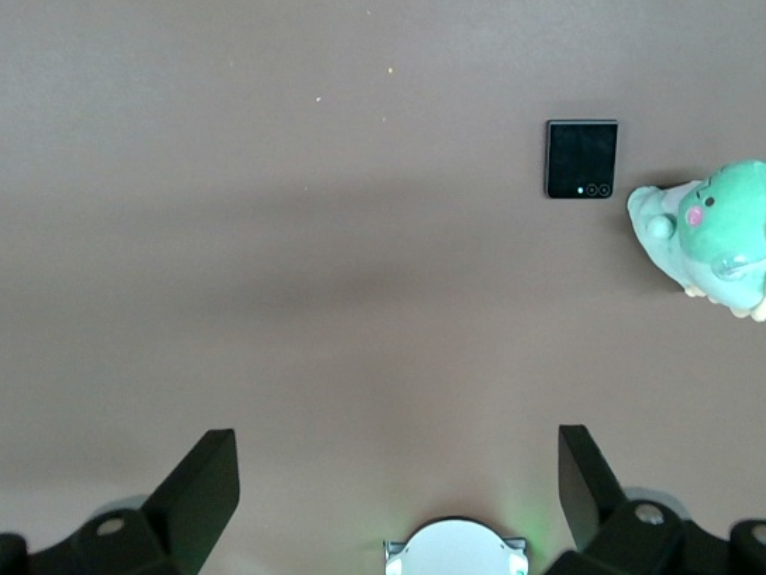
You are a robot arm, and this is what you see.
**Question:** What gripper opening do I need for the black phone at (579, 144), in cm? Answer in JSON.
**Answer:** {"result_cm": 7.1}

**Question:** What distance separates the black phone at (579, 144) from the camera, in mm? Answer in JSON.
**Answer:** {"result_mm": 573}

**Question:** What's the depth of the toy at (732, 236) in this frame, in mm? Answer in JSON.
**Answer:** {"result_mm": 429}

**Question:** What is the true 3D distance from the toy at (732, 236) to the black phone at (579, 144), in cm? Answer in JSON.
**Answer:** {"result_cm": 19.3}

